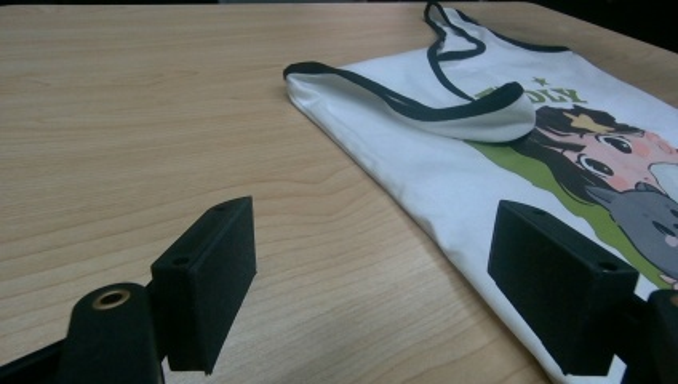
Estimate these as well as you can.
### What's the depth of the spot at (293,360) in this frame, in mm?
122mm

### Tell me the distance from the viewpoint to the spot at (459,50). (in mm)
383mm

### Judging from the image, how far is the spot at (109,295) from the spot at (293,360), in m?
0.08m

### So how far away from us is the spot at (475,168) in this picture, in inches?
8in

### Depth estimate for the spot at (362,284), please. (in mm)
149mm

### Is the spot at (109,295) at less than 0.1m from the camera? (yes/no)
yes

